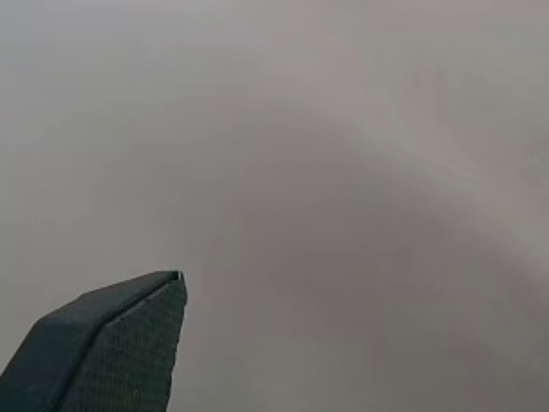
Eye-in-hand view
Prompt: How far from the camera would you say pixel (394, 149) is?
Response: About 21.4 cm.

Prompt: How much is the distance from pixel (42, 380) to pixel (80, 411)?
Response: About 0.5 cm.

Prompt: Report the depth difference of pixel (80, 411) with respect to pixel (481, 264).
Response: About -11.4 cm.

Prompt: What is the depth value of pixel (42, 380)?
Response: About 6.9 cm.

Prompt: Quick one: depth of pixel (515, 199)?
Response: About 20.2 cm.

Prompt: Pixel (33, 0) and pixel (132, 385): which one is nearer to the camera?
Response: Pixel (132, 385).

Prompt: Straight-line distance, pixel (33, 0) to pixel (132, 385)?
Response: About 21.4 cm.

